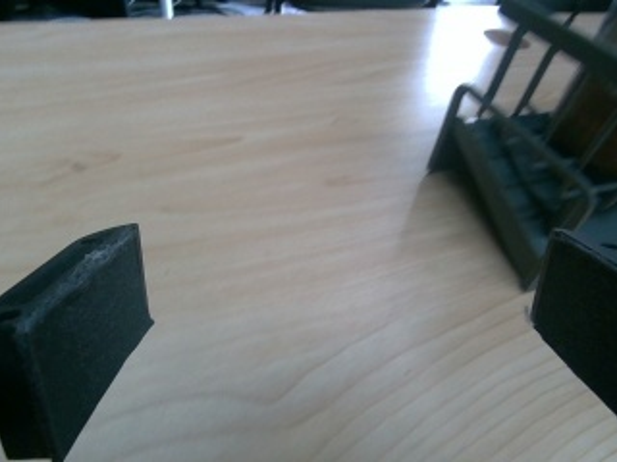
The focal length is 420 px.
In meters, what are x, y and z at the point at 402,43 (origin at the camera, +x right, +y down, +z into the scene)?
(0.089, -0.178, 0.397)

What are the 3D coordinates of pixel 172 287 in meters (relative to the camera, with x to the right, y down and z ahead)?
(-0.059, 0.025, 0.182)

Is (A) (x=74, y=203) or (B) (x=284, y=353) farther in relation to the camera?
(A) (x=74, y=203)

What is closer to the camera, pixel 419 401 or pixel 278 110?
pixel 419 401

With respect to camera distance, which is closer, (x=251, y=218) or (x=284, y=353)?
(x=284, y=353)

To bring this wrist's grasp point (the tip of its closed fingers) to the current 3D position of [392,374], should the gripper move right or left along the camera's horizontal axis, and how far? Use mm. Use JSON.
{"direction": "right", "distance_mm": 26}

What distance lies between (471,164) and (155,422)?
0.190 metres

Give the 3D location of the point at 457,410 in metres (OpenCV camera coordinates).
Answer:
(0.057, 0.069, 0.159)

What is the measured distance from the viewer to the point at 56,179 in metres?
0.218

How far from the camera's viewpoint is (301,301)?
0.607 feet

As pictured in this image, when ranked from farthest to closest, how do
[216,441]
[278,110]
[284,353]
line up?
[278,110], [284,353], [216,441]

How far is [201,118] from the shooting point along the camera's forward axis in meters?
0.273

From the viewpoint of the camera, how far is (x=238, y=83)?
0.309m

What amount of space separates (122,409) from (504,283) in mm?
176

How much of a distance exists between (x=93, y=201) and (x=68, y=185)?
19 millimetres

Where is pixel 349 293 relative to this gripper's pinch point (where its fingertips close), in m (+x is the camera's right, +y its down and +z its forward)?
(0.011, 0.021, 0.077)

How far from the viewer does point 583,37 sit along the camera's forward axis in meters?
0.156

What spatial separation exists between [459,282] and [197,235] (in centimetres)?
12.9

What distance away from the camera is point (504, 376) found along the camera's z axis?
0.172 meters

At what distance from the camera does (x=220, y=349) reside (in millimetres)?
165

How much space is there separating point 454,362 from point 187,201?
0.149 meters

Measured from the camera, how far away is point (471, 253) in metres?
0.218

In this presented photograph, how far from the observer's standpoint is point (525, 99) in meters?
0.232

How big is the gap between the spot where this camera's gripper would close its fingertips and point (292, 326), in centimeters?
7.2

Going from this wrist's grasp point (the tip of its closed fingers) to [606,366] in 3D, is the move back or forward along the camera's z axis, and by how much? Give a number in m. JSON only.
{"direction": "back", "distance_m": 0.039}

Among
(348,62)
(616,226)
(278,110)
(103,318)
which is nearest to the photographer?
(103,318)

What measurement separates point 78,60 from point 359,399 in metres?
0.307
